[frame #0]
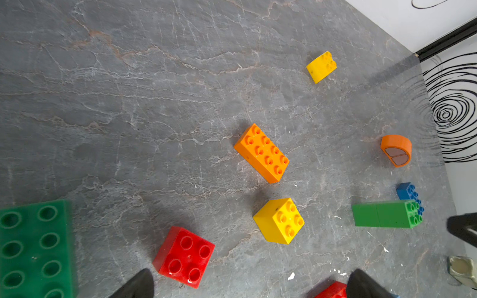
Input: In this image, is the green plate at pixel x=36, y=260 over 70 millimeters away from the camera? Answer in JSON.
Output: {"estimate": true}
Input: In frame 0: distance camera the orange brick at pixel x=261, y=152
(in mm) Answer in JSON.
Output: {"estimate_mm": 227}
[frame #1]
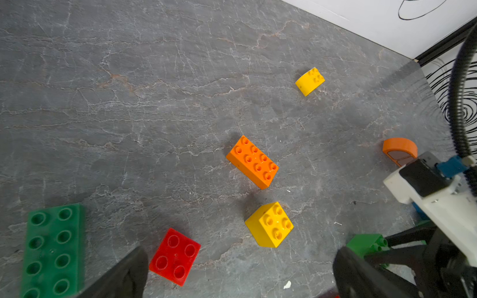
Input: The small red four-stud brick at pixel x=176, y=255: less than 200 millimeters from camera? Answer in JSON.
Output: {"estimate": true}
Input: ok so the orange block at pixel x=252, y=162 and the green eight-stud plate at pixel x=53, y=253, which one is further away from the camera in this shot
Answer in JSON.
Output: {"estimate": "orange block"}
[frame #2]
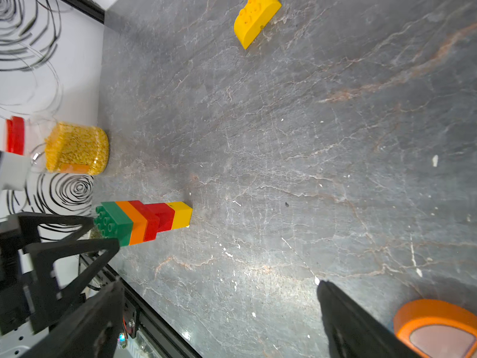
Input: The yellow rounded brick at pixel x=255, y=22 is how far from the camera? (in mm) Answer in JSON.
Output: {"estimate_mm": 263}
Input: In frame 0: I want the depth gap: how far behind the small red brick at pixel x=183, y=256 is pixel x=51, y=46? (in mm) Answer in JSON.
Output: {"estimate_mm": 34}
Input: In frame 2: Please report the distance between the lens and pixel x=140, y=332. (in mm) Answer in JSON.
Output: {"estimate_mm": 425}
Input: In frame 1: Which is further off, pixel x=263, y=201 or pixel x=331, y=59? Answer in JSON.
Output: {"estimate": "pixel x=331, y=59"}
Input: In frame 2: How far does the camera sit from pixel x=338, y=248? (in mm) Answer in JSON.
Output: {"estimate_mm": 220}
